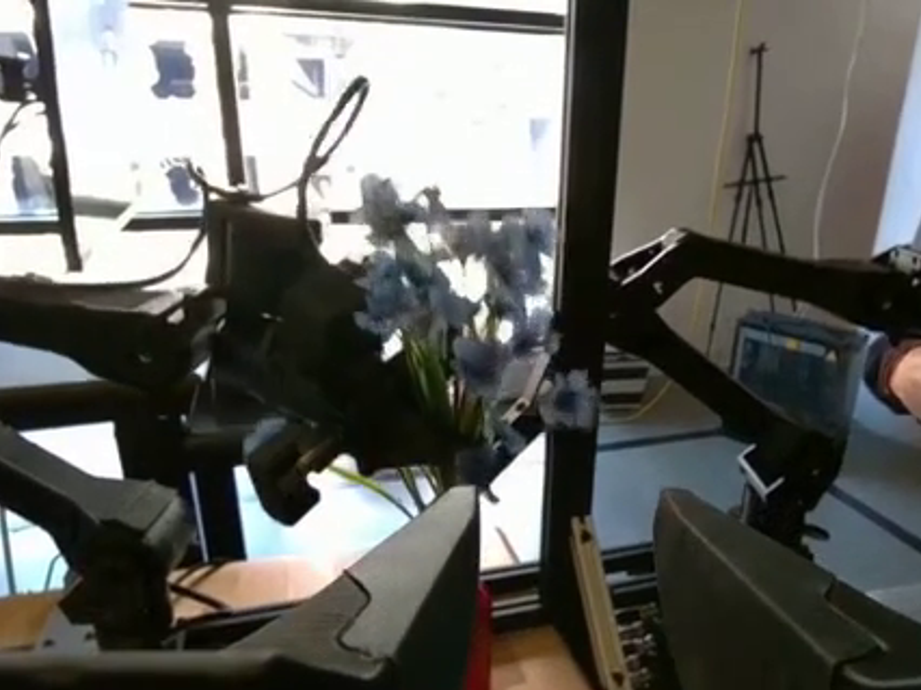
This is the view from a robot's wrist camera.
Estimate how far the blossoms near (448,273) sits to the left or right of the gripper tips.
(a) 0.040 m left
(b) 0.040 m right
(a) 0.040 m left
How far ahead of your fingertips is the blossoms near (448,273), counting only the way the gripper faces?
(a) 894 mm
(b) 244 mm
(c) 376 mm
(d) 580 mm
(b) 244 mm
